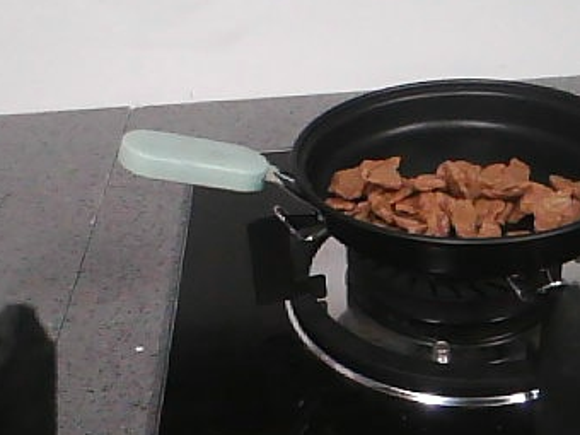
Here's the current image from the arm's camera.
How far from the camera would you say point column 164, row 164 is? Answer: 13.8 in
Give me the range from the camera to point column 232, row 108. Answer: 26.5 in
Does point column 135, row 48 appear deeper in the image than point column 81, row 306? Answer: Yes
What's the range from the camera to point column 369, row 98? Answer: 18.0 in
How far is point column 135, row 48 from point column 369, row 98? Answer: 10.8 in
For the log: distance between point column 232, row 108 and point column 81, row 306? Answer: 10.1 in
